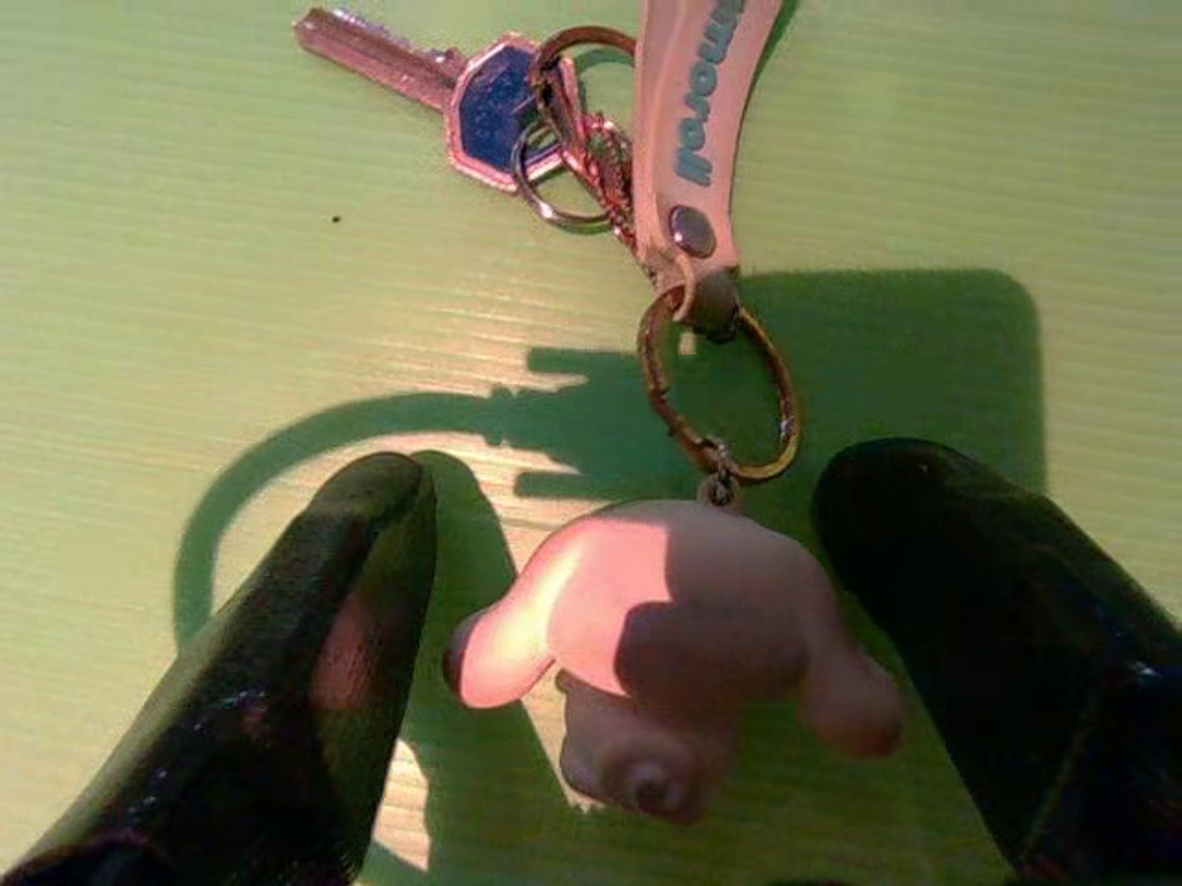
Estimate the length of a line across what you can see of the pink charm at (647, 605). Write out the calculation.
True size ≈ 3.4 cm
Edges: (613, 506), (710, 789)
Apparent size = √((710 − 613)² + (789 − 506)²) = 299 px
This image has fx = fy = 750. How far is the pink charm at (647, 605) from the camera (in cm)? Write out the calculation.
Depth = focal length × true size ÷ apparent size = 750 × 3.4 ÷ 299 = 8.5 cm
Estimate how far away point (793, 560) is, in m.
0.085
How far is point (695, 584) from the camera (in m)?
0.081
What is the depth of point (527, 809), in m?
0.100
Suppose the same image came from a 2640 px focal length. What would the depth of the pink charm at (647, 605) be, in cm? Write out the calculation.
Depth = focal length × true size ÷ apparent size = 2640 × 3.4 ÷ 299 = 30.0 cm
